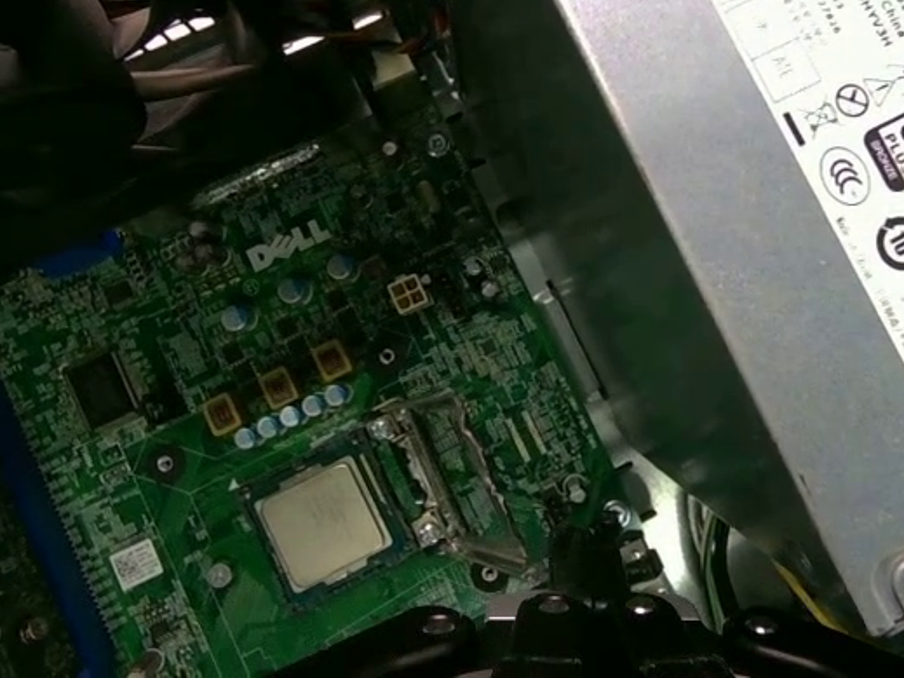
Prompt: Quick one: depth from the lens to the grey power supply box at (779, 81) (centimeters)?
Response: About 8.9 centimeters.

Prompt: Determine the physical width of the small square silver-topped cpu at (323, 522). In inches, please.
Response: About 1.3 inches.

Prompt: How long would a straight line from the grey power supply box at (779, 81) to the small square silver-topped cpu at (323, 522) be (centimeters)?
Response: About 18.3 centimeters.

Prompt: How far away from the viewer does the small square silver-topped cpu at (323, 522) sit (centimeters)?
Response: About 20.8 centimeters.

